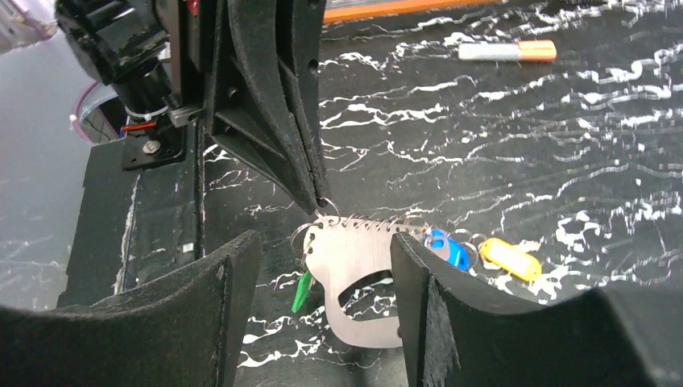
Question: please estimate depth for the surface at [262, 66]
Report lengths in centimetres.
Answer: 16.3

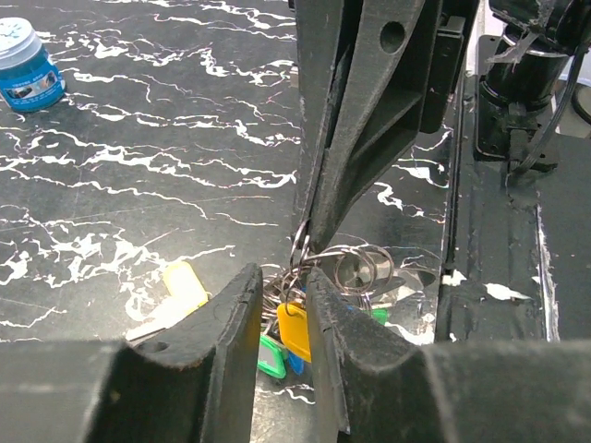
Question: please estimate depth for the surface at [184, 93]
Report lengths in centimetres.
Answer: 43.2

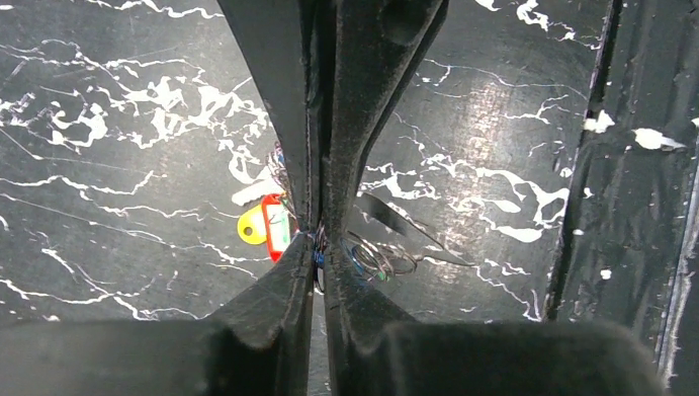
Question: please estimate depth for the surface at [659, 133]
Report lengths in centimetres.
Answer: 28.7

